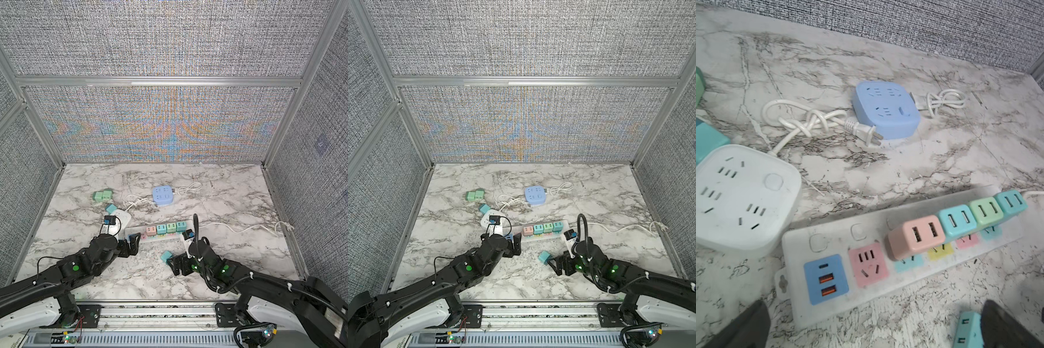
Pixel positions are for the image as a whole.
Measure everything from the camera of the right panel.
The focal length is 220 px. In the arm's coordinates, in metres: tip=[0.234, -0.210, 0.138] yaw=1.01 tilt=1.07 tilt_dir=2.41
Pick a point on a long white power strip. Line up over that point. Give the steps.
Long white power strip: at (854, 231)
Spot straight below the gripper: (827, 324)
Error right in the image ≈ 0.015 m
Error up in the image ≈ 0.073 m
Image right, in the arm's axes = (cos(yaw), sin(yaw)) = (cos(1.01), sin(1.01)) = (0.532, 0.847)
Image up, in the arm's axes = (-sin(yaw), cos(yaw)) = (-0.847, 0.532)
Move = error right · image right + error up · image up = 0.015 · (0.532, 0.847) + 0.073 · (-0.847, 0.532) = (-0.054, 0.052) m
Target = tip + move = (0.234, -0.210) + (-0.054, 0.052) = (0.180, -0.158) m
Length of the move = √((-0.054)² + 0.052²) = 0.075 m
Already lined up (within 0.02 m)? 0.075 ≥ 0.02, so no
